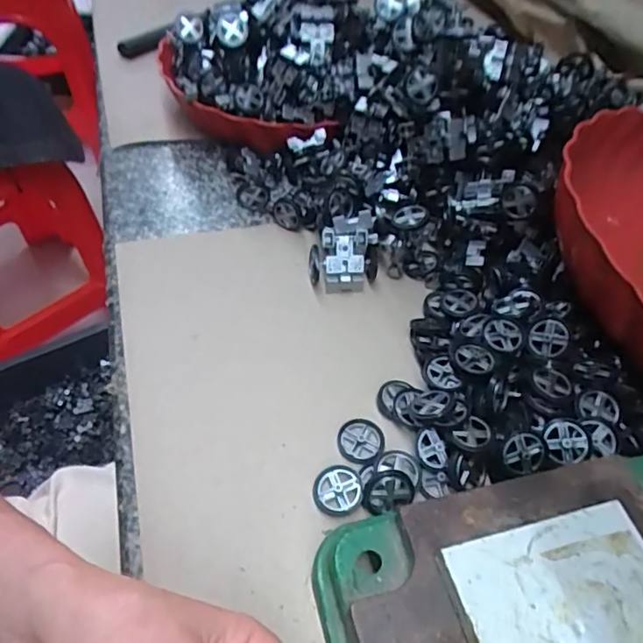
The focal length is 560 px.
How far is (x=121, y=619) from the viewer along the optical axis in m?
0.204

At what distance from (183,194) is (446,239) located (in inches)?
8.76

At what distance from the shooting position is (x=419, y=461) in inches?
12.69

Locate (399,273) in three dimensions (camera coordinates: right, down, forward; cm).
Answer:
(6.0, -3.6, 42.6)

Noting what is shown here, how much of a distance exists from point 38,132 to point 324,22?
24.87 inches

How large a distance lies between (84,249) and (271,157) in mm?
773

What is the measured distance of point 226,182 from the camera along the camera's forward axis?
1.609 feet

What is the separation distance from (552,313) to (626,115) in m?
0.169

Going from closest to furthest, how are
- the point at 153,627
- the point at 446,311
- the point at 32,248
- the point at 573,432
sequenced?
the point at 153,627 < the point at 573,432 < the point at 446,311 < the point at 32,248

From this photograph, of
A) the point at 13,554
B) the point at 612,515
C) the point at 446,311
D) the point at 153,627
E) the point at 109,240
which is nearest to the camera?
the point at 153,627

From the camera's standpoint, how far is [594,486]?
0.282 meters

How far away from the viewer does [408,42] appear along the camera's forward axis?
444mm

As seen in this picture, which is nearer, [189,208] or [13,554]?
[13,554]

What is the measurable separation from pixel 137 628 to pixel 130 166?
1.305 feet

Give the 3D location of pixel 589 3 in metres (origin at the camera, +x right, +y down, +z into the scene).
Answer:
(0.301, -0.358, 0.629)

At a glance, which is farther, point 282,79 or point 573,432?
point 282,79

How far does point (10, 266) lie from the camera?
4.445 feet

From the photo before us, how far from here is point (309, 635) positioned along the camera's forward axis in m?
0.267

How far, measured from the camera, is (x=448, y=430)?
0.316 m

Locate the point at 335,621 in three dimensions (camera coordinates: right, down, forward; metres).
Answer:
(0.006, 0.138, 0.257)

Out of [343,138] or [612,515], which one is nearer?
[612,515]

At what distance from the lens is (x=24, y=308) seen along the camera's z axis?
136.6 centimetres

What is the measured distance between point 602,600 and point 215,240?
363mm
